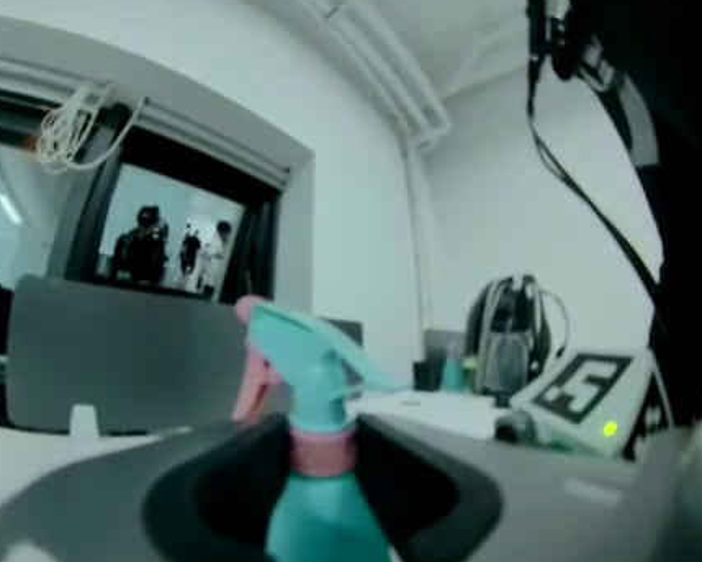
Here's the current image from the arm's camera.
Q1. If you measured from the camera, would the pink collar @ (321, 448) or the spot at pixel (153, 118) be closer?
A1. The pink collar @ (321, 448)

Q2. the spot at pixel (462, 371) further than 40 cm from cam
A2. Yes

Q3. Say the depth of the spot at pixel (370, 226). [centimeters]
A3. 132.0 cm

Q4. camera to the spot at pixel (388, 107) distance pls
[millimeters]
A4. 1885 mm

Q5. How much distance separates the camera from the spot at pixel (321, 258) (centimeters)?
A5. 93.9 cm

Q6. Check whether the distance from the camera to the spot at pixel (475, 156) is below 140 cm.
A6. No

